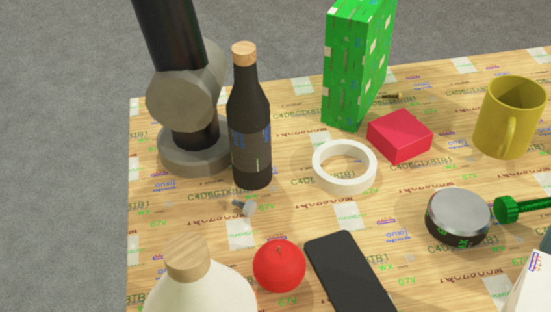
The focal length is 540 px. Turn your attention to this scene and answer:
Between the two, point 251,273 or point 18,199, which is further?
point 18,199

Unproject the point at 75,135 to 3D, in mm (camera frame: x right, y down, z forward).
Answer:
(-823, -84, 2231)

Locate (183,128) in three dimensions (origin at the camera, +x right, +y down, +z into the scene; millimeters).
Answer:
(-130, -39, 769)

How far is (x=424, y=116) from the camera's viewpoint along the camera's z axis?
0.924 meters

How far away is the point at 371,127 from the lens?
2.807 feet

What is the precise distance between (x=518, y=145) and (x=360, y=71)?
0.265 meters

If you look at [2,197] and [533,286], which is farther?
[2,197]

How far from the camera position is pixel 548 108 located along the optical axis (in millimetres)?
931

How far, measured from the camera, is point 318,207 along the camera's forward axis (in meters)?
0.786

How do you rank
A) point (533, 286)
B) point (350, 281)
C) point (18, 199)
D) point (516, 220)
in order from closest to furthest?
1. point (533, 286)
2. point (350, 281)
3. point (516, 220)
4. point (18, 199)

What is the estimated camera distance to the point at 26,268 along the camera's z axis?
1.773 metres

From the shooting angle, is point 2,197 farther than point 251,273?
Yes

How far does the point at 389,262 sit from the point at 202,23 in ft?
7.655

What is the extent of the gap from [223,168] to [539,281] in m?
0.469

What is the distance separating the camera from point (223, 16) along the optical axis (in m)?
2.878

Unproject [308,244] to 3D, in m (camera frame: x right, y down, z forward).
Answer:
(0.044, 0.119, 0.729)

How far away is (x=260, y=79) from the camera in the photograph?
247.7 cm

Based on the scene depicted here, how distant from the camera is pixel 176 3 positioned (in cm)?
66.1

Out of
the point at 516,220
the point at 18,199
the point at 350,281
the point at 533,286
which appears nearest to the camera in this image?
the point at 533,286

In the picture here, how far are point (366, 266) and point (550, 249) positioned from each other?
0.234 meters

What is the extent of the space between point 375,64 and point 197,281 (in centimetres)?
60.0

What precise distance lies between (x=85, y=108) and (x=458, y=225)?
1.975 metres

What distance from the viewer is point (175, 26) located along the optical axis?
678mm
